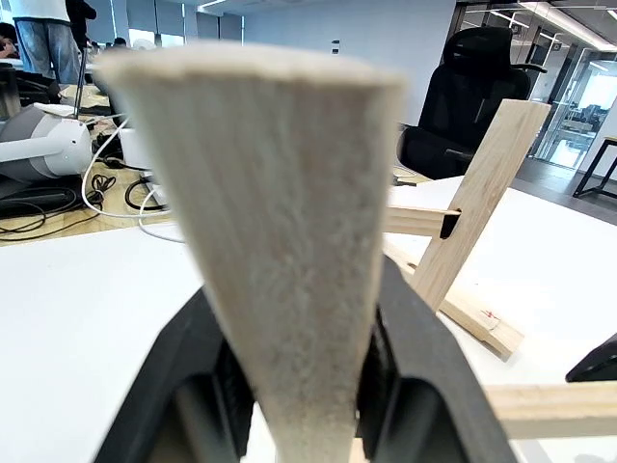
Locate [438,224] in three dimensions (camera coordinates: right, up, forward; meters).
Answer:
(0.089, 0.011, 0.197)

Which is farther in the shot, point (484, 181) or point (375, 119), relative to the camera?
point (484, 181)

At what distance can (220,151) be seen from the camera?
37 mm

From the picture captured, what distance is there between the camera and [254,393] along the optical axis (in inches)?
2.49

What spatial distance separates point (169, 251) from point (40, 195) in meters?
0.246

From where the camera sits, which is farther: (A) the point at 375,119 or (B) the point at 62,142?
(B) the point at 62,142

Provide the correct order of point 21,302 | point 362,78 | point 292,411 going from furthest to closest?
point 21,302 → point 292,411 → point 362,78

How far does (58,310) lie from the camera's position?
28.4cm

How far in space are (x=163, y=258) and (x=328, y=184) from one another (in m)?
0.385

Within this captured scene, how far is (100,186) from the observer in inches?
21.01

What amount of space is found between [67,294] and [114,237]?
116 millimetres

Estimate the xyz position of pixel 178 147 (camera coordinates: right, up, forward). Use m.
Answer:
(-0.017, 0.012, 0.039)

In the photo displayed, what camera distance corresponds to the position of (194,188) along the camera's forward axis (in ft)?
0.128

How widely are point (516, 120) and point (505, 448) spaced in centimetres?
17.9

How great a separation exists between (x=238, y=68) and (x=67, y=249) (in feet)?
1.455

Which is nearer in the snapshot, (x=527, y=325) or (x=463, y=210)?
(x=463, y=210)

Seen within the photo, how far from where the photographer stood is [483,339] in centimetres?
30.2

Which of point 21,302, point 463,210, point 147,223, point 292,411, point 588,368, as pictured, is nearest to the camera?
point 292,411

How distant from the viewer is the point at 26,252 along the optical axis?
35.3cm

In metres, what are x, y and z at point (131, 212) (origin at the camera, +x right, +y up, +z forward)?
(-0.280, 0.043, 0.468)

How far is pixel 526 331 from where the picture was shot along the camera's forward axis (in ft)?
1.065

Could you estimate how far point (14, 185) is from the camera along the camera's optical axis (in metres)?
0.445
